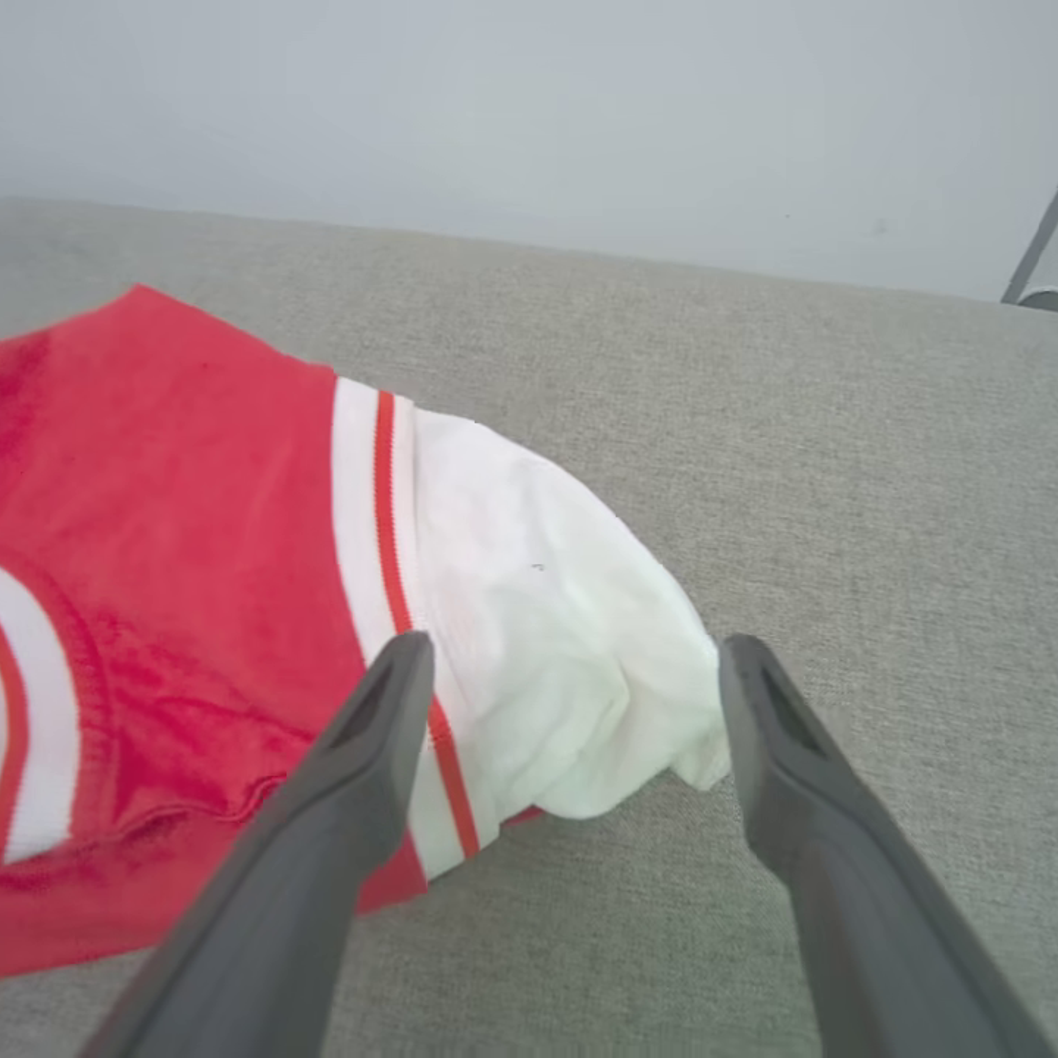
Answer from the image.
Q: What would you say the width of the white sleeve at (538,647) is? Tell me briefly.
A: I'd say 5.0 cm.
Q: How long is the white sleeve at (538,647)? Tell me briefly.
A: I'd put the white sleeve at (538,647) at 8.1 cm.
